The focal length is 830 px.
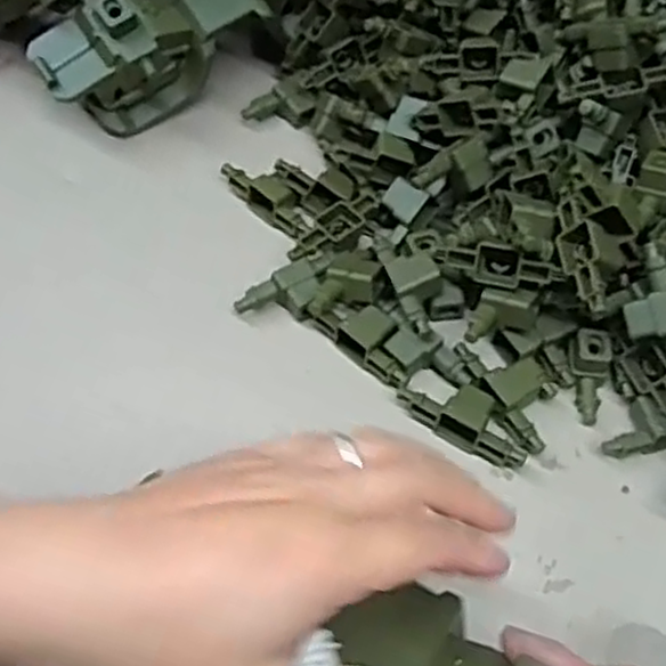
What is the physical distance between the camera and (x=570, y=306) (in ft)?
1.352

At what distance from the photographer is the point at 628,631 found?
363mm

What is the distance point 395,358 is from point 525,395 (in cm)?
6.7

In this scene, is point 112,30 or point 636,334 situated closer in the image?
point 636,334

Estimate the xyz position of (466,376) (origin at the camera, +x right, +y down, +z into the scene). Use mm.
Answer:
(68, 22, 414)

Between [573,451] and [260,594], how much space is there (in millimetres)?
227

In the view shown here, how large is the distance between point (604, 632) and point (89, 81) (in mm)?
397

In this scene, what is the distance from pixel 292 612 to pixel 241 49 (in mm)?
428

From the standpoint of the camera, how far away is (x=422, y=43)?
498 mm

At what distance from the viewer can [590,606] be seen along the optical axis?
36.9cm

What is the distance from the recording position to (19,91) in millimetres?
532

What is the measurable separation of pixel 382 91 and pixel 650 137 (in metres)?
0.153

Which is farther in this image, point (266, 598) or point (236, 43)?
point (236, 43)

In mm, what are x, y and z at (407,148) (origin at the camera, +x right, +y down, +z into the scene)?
(43, -105, 469)

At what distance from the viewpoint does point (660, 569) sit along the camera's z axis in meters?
0.381

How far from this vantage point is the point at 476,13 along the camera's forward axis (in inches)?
19.95

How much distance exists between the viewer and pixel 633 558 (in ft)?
1.256

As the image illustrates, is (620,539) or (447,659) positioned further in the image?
(620,539)

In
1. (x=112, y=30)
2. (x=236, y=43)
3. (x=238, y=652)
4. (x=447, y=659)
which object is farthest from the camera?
(x=236, y=43)

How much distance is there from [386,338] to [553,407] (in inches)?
3.68

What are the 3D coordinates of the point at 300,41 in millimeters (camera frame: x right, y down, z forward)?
(-19, -182, 519)

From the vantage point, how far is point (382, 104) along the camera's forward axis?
49.0 centimetres

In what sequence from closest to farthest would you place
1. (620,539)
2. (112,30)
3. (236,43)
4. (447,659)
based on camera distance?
1. (447,659)
2. (620,539)
3. (112,30)
4. (236,43)
